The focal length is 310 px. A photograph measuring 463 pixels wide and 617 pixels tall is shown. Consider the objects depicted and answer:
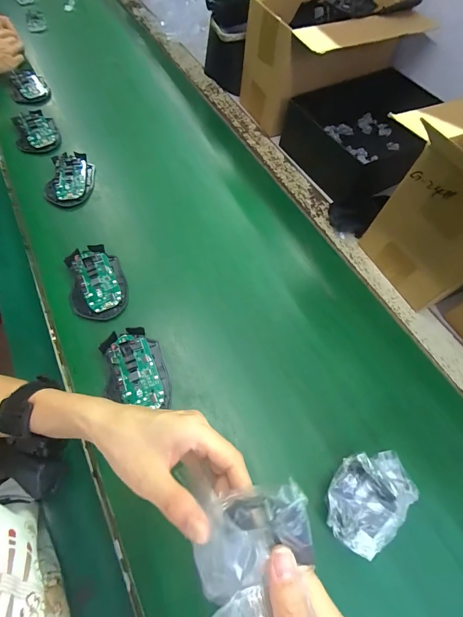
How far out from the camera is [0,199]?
88.2 centimetres

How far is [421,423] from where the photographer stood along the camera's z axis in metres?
0.384

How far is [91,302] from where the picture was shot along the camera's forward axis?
16.29 inches

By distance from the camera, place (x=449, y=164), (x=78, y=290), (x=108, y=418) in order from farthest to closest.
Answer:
(x=78, y=290) > (x=449, y=164) > (x=108, y=418)

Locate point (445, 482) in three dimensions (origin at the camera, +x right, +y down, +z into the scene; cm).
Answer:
(23.5, 18.9, 37.1)

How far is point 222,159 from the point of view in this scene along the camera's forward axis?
1.977 ft

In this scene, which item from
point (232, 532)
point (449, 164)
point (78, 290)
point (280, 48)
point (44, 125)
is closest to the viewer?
point (232, 532)

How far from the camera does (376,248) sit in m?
0.458

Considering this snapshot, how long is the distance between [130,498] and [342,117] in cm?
75.4

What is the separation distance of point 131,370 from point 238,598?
0.239m

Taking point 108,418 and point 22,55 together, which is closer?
point 108,418

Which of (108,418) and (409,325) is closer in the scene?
(108,418)

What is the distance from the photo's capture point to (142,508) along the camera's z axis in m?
0.395

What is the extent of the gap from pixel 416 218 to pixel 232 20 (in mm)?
561

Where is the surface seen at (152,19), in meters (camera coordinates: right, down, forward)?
(-0.222, -0.808, 0.813)

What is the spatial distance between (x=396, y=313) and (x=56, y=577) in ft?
1.515

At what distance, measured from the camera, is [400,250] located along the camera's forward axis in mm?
423

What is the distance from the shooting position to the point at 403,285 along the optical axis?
43.0 centimetres

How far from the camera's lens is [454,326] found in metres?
0.421

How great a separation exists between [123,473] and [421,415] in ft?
1.106

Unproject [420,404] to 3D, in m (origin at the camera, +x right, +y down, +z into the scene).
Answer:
(0.221, 0.111, 0.389)

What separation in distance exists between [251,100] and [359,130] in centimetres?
22.2

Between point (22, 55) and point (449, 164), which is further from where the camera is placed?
point (22, 55)
